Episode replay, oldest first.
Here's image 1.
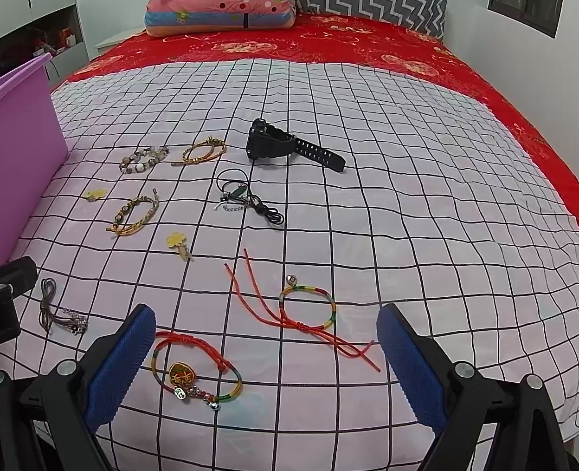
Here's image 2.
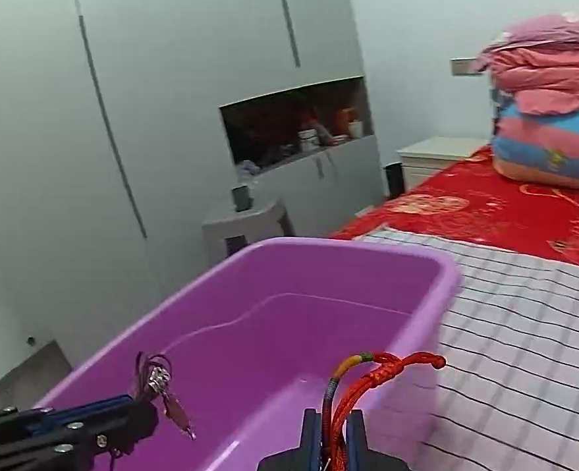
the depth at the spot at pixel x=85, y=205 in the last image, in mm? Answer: 1453 mm
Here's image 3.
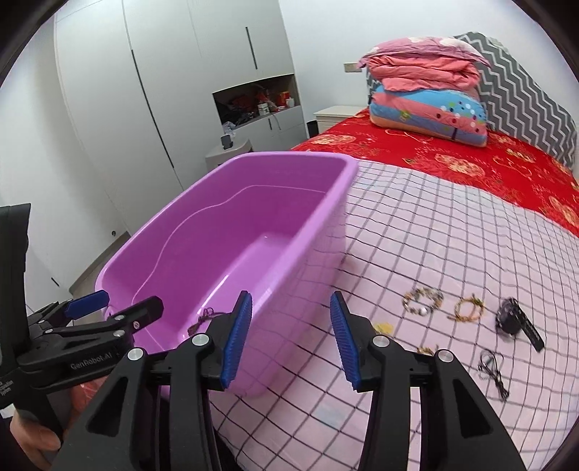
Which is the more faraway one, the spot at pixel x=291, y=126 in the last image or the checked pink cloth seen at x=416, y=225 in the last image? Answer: the spot at pixel x=291, y=126 in the last image
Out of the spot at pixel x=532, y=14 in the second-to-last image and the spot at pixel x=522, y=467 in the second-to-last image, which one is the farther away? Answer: the spot at pixel x=532, y=14 in the second-to-last image
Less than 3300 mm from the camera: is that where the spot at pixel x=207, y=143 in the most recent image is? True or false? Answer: true
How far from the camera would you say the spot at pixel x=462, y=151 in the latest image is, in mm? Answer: 714 mm
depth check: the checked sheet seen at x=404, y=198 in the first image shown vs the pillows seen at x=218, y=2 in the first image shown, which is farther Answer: the pillows
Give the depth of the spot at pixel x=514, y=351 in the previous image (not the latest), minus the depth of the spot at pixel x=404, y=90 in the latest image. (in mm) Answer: -309 mm
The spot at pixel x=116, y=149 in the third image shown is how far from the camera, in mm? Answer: 998 mm
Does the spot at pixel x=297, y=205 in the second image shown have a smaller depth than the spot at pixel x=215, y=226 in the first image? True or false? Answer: false
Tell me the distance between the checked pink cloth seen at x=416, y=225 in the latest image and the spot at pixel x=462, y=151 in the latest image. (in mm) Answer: 681 mm
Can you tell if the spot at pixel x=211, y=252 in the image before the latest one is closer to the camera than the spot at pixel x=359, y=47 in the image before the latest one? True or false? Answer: true
